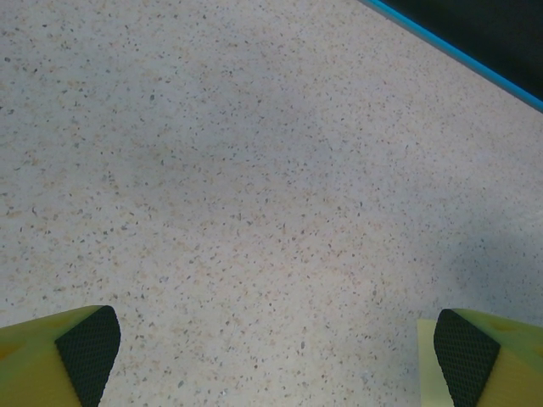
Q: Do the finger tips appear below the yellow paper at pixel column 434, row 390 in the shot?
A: No.
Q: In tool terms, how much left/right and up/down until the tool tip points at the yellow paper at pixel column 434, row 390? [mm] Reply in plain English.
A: 145 mm right and 213 mm down should do it.
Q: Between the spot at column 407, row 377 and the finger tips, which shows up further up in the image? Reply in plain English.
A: The finger tips are further up in the image.
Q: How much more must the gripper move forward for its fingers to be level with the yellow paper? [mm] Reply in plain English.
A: It's 122 mm.
